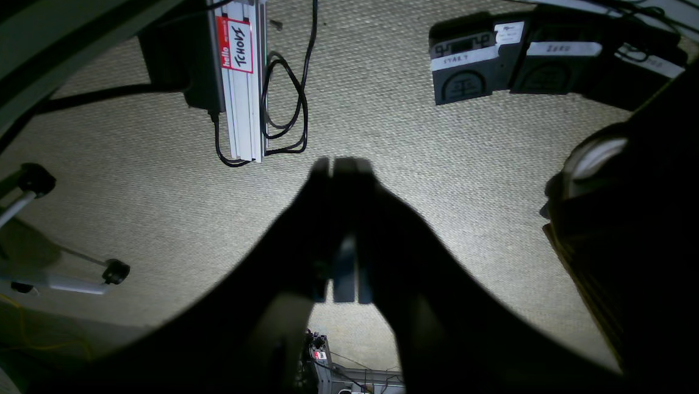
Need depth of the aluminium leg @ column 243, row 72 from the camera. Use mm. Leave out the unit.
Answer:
525
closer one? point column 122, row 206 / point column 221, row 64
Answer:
point column 221, row 64
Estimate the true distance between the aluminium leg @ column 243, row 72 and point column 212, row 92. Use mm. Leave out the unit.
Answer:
71
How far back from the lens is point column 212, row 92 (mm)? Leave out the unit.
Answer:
554
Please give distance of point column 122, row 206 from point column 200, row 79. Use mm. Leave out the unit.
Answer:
519
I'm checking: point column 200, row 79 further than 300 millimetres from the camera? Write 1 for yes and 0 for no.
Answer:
1
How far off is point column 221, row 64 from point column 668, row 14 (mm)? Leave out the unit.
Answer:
615
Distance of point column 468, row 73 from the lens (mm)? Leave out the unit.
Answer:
516
